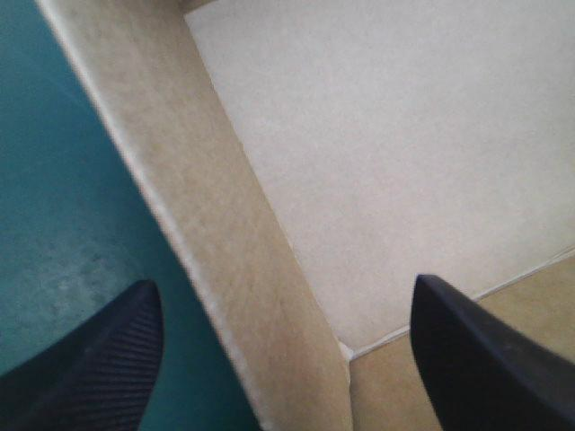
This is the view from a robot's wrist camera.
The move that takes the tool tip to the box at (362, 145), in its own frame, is 3.6cm right, 2.0cm up and 9.8cm forward.
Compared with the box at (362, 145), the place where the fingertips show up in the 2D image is lower.
